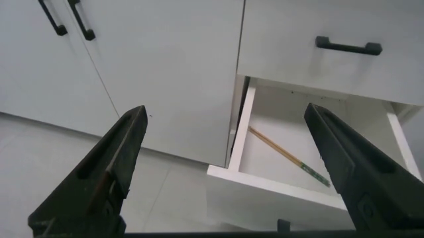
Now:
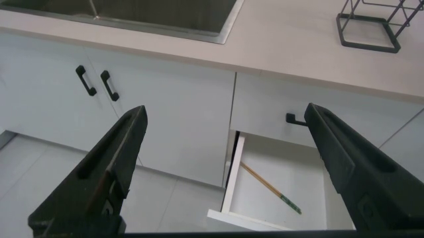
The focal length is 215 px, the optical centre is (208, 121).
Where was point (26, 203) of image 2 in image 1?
out of view
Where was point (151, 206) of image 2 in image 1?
[141, 192]
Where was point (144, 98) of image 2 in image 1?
[124, 29]
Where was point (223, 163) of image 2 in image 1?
[227, 131]
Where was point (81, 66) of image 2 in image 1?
out of view
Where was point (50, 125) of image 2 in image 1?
[21, 93]
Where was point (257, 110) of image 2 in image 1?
[274, 28]
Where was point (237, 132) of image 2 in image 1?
[246, 80]
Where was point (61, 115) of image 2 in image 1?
[31, 75]
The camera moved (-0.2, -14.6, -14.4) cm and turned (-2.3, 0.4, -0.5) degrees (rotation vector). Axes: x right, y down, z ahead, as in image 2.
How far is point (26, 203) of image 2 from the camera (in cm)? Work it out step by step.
Match in image 1: out of view, so can't triangulate
Estimated depth ≈ 94.8 cm
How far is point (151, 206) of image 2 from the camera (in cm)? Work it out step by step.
Match in image 1: (141, 192)
Lens distortion: small
Without the rotation = (141, 192) rotated by (2.3, -0.4, 0.5) degrees = (140, 182)
Disparity in y = 182 - 206 = -24 px
Pixels from centre = 182 - 121 = 61 px
Depth = (focal length × move down - pixels from centre × move ahead) / disparity = (215 × (-14.6) - 61 × (-14.4)) / (-24) = (-3139 - (-878.4)) / (-24) = -2260.6 / (-24) = 94.2 cm
